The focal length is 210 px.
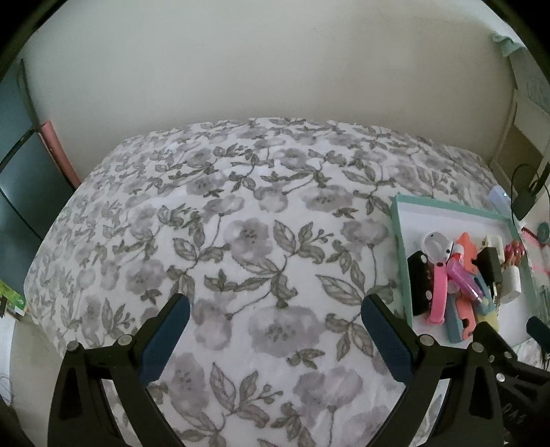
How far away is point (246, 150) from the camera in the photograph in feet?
1.35

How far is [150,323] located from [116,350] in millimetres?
22

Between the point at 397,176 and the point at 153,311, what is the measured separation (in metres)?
0.44

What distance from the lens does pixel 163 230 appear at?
0.31 meters

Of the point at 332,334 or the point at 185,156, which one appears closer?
the point at 332,334

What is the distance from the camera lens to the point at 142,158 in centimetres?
48.0

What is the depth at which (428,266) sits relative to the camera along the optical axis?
190 mm

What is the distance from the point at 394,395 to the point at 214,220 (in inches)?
12.82

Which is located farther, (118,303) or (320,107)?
(320,107)

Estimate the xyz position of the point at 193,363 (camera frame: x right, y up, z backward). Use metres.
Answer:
(-0.089, -0.138, -0.189)

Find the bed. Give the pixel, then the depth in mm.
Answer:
(241, 206), 317 mm

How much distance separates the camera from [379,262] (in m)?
0.24

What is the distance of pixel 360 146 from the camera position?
0.39m

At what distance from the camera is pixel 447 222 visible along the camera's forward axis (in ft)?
0.83

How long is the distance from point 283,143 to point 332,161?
0.12m

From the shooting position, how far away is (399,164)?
1.119 ft

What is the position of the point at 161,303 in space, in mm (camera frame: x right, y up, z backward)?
(-144, -86, -234)

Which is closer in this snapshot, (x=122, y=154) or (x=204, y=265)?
(x=204, y=265)
